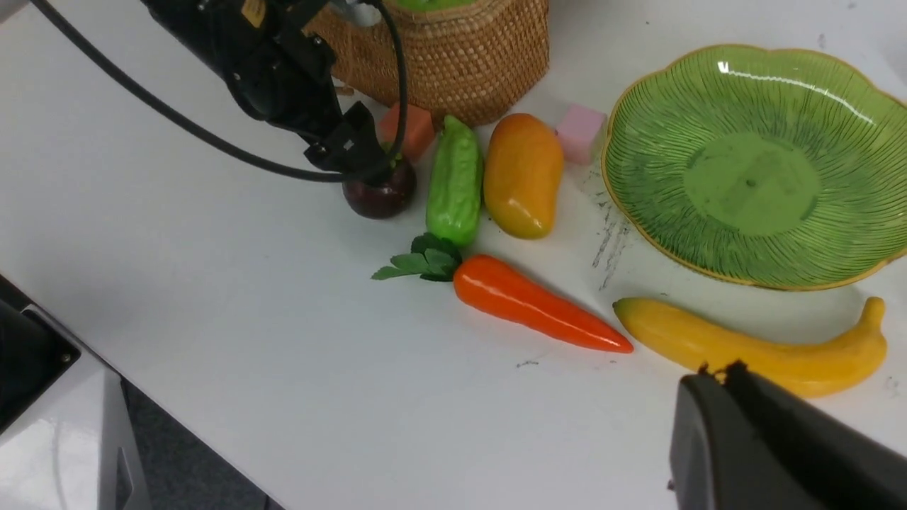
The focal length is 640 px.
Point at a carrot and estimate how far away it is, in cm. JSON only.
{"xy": [492, 287], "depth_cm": 48.4}
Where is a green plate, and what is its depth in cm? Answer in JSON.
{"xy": [754, 156], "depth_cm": 55.9}
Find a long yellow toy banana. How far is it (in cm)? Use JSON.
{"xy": [817, 369], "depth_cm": 42.6}
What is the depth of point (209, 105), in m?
0.688
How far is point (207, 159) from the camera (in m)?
0.650
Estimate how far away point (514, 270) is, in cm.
49.5
